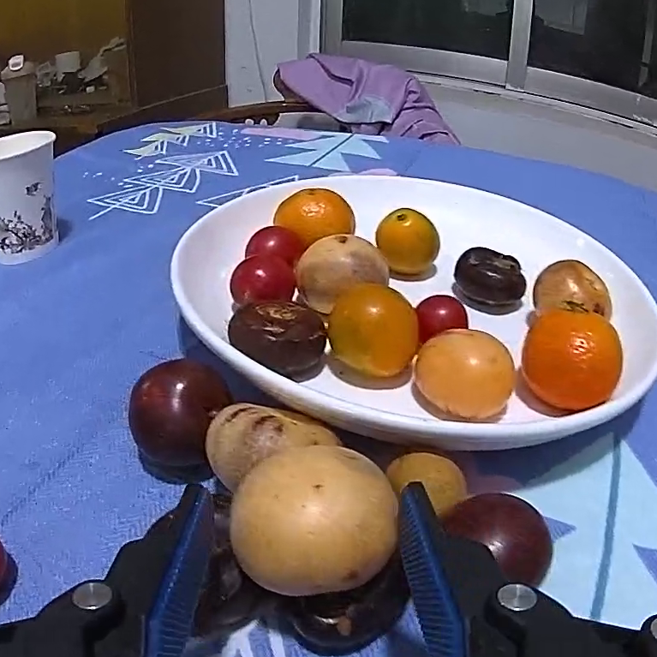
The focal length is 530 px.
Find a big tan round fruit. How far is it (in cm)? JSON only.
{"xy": [315, 515], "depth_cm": 12.1}
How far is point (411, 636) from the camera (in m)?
0.143
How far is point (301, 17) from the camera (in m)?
1.219
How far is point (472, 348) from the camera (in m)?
0.194
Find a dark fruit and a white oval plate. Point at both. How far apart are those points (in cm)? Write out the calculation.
Dark fruit: pixel (173, 403), depth ~ 17.8 cm
White oval plate: pixel (468, 218), depth ~ 34.2 cm
Offset across the image ~ 19.3 cm
Depth offset = 34.2 - 17.8 = 16.4 cm
Straight-line distance = sqrt(offset across the image**2 + depth offset**2) = sqrt(19.3**2 + 16.4**2) = 25.3 cm
